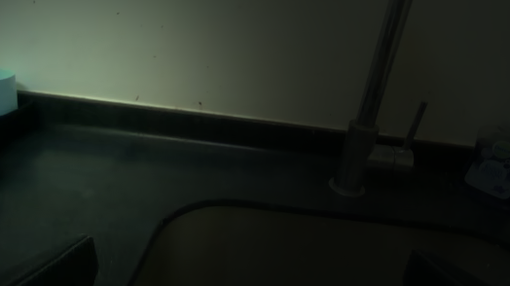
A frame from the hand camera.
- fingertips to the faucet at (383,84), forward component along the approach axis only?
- Approx. 11.5 inches
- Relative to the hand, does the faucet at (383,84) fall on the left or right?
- Right
